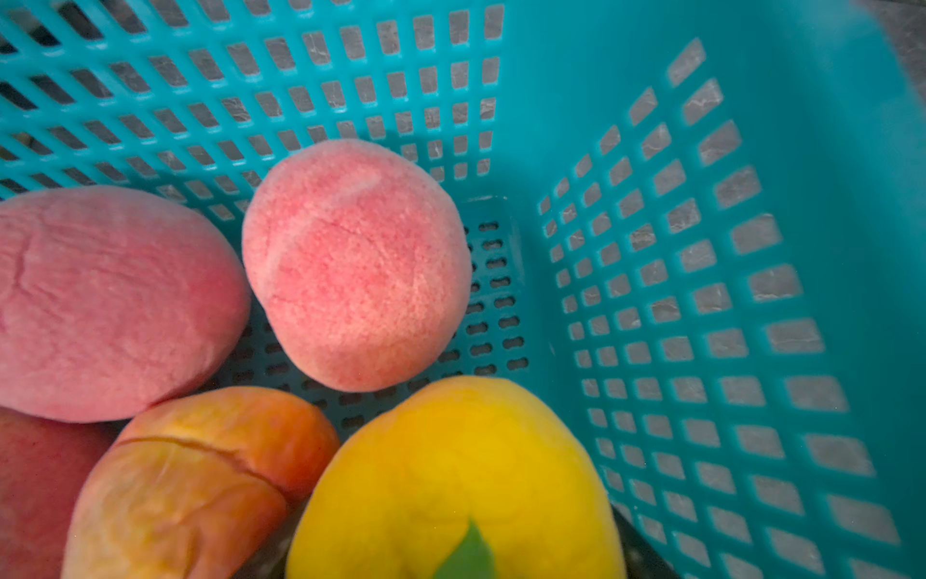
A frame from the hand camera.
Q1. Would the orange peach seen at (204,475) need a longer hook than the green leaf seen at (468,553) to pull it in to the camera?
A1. Yes

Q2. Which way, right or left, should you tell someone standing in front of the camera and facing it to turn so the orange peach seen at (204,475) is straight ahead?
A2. Right

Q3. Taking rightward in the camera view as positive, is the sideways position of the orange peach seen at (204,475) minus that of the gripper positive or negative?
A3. Negative

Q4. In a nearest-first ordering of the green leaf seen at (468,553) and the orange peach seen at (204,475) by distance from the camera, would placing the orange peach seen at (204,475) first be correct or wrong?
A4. Wrong

